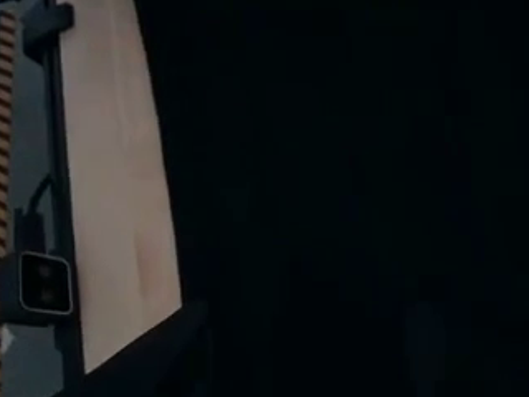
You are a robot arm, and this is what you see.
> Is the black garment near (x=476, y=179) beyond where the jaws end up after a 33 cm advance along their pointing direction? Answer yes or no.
No
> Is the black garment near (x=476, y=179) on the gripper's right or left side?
Right for the black garment near (x=476, y=179).
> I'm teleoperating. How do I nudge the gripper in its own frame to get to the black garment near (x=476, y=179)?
The gripper should go 10.9 cm to the right, 2.3 cm down and 19.7 cm forward.
